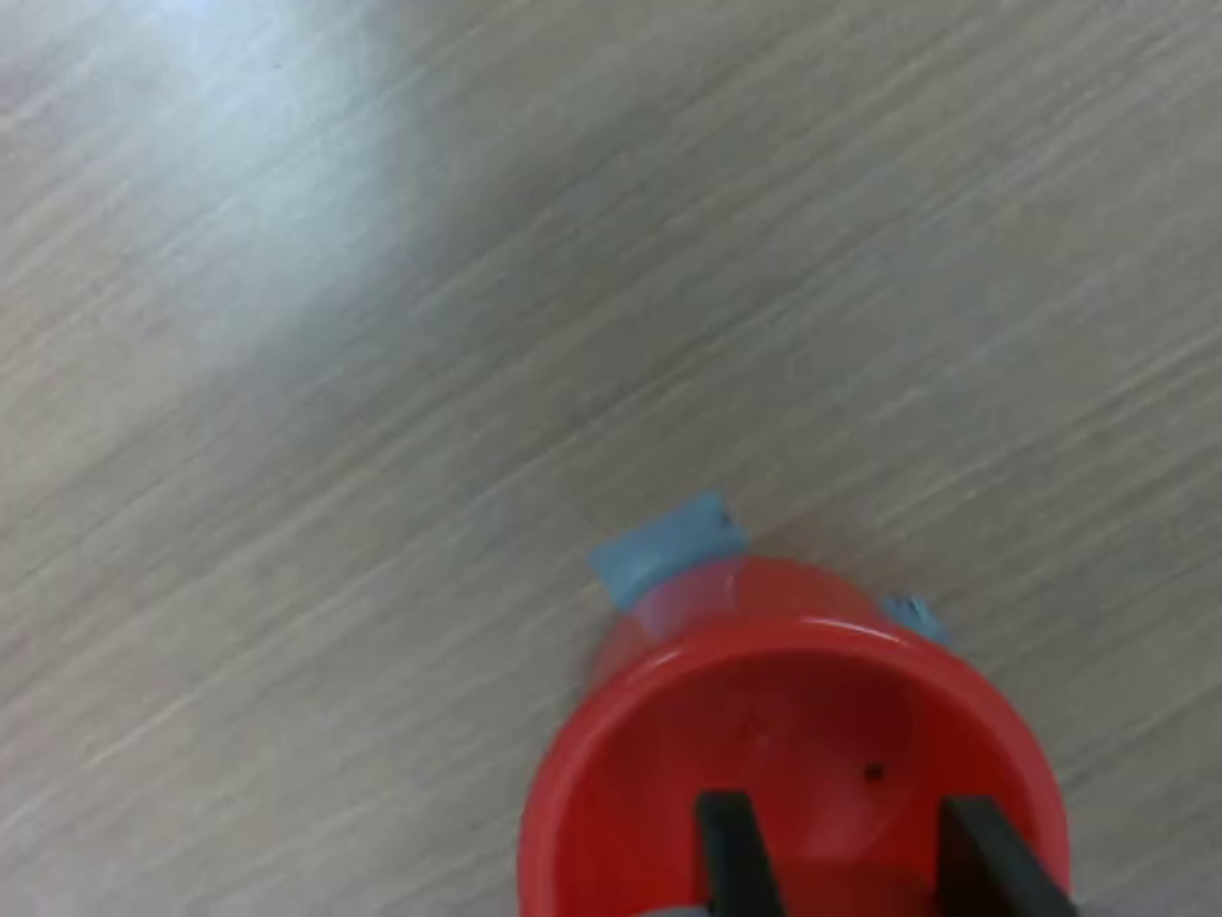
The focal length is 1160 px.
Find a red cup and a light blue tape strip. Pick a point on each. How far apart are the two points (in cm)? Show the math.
Red cup: pixel (757, 677), depth ≈ 27.0 cm
Light blue tape strip: pixel (694, 535), depth ≈ 27.0 cm
Offset across the image ≈ 3.6 cm
Depth offset = 27.0 − 27.0 = 0.0 cm
Straight-line distance = √(offset across the image² + depth offset²) = √(3.6² + 0.0²) = 3.6 cm
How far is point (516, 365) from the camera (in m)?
0.263
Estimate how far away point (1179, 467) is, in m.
0.265
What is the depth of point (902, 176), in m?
0.254
